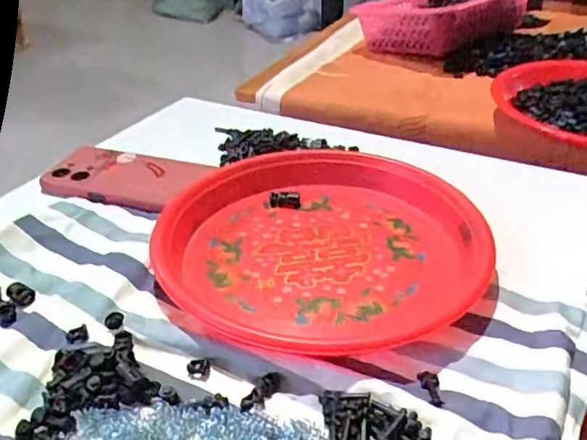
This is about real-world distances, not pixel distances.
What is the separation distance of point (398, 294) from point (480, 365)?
7.9 cm

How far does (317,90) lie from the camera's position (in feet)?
2.67

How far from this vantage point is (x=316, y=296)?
41.7 cm

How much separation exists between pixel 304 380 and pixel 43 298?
206 millimetres

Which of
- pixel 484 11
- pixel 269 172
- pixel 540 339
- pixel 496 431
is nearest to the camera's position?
pixel 496 431

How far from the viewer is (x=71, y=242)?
0.48 metres

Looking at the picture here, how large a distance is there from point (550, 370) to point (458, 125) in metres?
0.47

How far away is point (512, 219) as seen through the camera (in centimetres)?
67.0

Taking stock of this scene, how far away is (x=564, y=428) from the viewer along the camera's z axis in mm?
322

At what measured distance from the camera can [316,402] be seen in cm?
34.0

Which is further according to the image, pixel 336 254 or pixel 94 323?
pixel 336 254

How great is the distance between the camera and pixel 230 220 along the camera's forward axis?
0.51 meters

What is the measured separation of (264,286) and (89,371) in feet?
0.45

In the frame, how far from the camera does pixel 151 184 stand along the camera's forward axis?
0.55 meters

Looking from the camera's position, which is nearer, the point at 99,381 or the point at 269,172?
the point at 99,381

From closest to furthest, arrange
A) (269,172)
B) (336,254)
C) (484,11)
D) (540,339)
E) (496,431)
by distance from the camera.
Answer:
(496,431) < (540,339) < (336,254) < (269,172) < (484,11)

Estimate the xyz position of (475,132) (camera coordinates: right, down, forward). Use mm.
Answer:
(241, -116, 757)

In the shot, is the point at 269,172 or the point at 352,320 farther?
the point at 269,172

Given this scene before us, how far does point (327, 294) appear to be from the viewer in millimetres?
418

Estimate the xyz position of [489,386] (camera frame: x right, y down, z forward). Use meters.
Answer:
(0.119, 0.102, 0.347)

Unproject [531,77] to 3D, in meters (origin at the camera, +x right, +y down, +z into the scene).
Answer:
(0.324, -0.194, 0.776)

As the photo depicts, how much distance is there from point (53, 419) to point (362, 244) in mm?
259

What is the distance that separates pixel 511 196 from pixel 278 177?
0.914 ft
